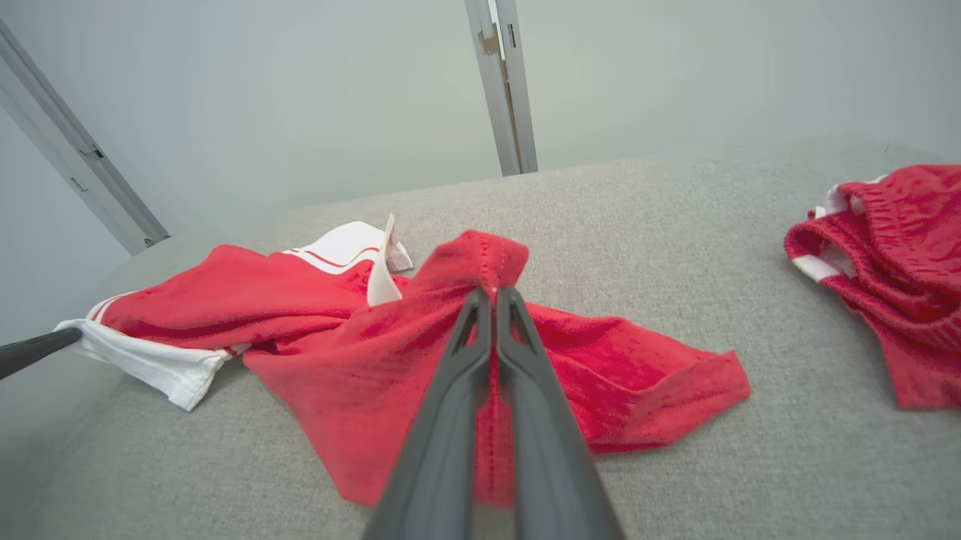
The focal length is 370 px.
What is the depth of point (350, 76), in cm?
69.0
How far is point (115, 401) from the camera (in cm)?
28.2
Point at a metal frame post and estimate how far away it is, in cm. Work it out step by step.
Location: (497, 85)
Edge pixels: (483, 88), (526, 81)
Span in pixels = √((526 - 483)² + (88 - 81)²) = 44 px
True span ≈ 7.6 cm
Distance from the camera = focal length · true span / span in pixels = 370 · 7.6 / 44 = 63.9 cm
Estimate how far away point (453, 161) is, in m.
0.765
